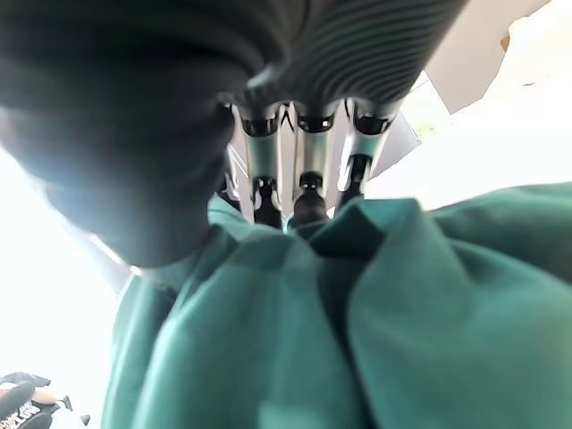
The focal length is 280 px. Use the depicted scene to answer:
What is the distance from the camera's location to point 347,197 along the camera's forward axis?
13.9cm

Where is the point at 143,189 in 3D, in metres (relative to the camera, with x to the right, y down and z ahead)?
(-0.028, -0.008, 0.062)

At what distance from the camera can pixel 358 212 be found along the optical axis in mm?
73

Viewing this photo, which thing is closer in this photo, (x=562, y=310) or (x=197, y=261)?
(x=562, y=310)

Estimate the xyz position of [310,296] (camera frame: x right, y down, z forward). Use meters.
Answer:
(0.008, 0.015, 0.062)

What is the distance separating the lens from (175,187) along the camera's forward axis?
6.3cm

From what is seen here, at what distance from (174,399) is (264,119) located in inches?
3.71

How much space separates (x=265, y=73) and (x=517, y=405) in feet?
0.259

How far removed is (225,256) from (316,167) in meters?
0.077

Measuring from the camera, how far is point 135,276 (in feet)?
0.263

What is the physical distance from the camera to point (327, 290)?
0.207ft

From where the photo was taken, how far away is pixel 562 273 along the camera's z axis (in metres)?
0.061

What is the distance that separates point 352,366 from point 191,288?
0.041 meters

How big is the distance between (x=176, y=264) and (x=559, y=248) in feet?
0.301

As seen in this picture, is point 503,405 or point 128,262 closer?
point 503,405

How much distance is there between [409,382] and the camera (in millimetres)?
49

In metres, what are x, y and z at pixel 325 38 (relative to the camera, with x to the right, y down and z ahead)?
(0.012, -0.043, 0.064)

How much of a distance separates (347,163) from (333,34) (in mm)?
73

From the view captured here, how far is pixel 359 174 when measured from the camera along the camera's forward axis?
13.1cm

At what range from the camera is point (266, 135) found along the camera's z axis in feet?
0.391
